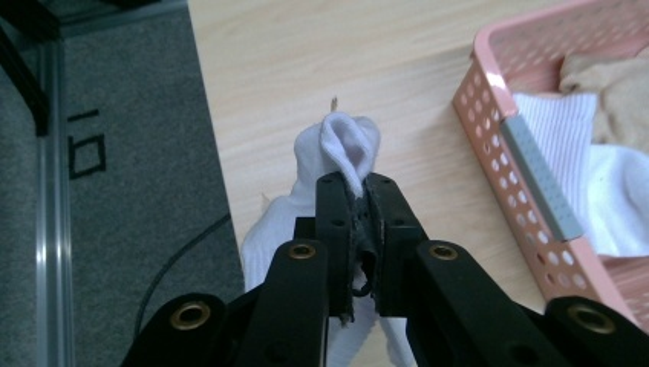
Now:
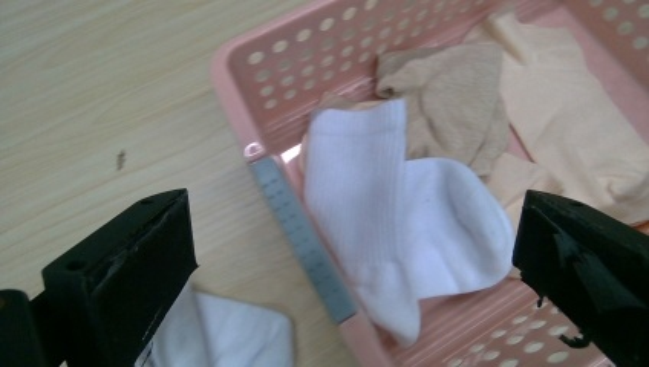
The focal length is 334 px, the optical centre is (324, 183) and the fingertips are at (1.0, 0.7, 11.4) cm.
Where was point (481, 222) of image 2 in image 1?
out of view
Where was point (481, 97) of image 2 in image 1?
out of view
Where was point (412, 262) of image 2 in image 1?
[590, 223]
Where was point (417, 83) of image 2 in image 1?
[601, 84]
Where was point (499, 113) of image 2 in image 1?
out of view
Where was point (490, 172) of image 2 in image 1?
out of view
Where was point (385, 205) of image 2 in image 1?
[569, 175]
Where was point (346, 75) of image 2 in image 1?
[532, 68]
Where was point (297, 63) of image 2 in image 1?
[516, 51]
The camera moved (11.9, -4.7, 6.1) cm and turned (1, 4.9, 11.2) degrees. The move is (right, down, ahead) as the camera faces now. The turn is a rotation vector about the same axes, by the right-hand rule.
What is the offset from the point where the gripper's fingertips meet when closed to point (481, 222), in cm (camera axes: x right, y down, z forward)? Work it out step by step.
Same point in image 1: out of view, so can't triangulate
Depth: about 18.5 cm
Right of the camera = (x - centre x) * depth / focal length = (481 - 324) * 18.5 / 334 = 8.7 cm
Down from the camera = (y - centre y) * depth / focal length = (222 - 183) * 18.5 / 334 = 2.2 cm
From the fingertips = (right, down, depth) - fingertips = (8.7, 2.2, 18.5) - (1.0, 0.7, 11.4) = (7.7, 1.5, 7.1) cm
Would closing now pinch that exact spot? no
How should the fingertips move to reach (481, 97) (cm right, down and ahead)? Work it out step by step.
Same point in image 1: out of view, so can't triangulate
Depth: about 22.0 cm
Right of the camera = (x - centre x) * depth / focal length = (481 - 324) * 22.0 / 334 = 10.3 cm
Down from the camera = (y - centre y) * depth / focal length = (97 - 183) * 22.0 / 334 = -5.7 cm
From the fingertips = (right, down, depth) - fingertips = (10.3, -5.7, 22.0) - (1.0, 0.7, 11.4) = (9.3, -6.4, 10.6) cm
Would closing now pinch that exact spot? no
